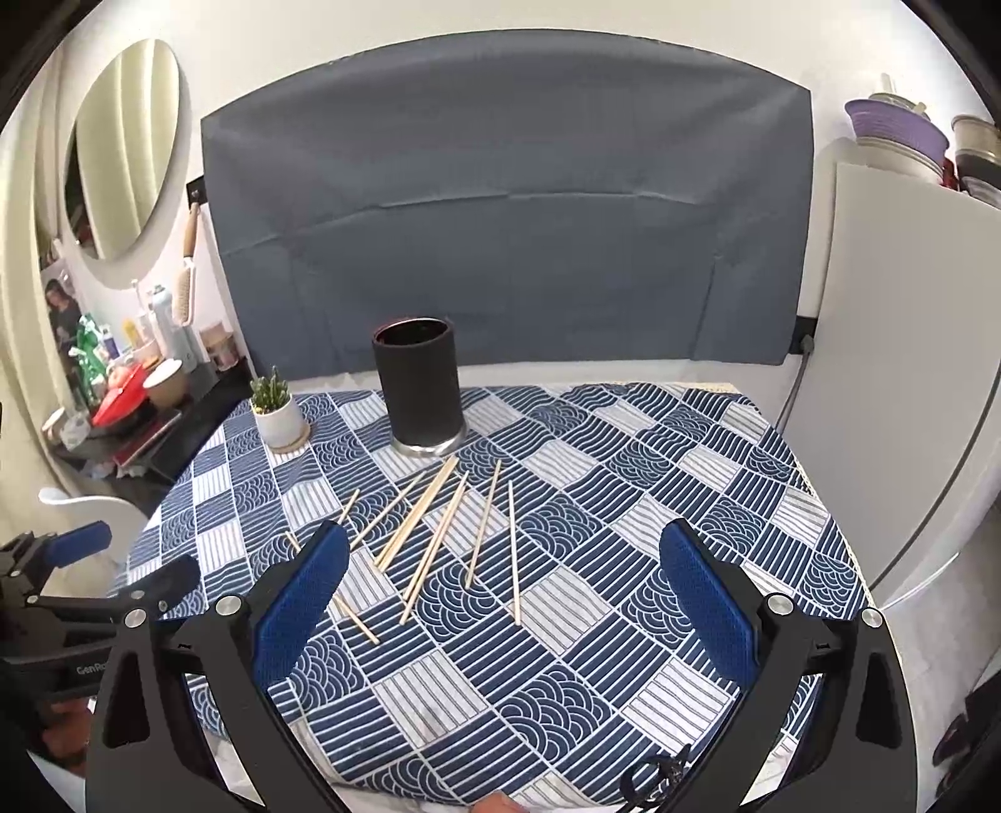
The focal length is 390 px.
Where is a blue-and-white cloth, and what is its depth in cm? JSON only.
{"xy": [463, 704], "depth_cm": 25.2}
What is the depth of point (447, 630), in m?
0.314
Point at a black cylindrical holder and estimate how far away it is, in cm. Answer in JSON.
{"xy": [415, 351], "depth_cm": 44.5}
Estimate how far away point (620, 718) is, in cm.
23.0
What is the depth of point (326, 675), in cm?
26.7
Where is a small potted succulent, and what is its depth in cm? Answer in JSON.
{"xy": [276, 410], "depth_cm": 52.2}
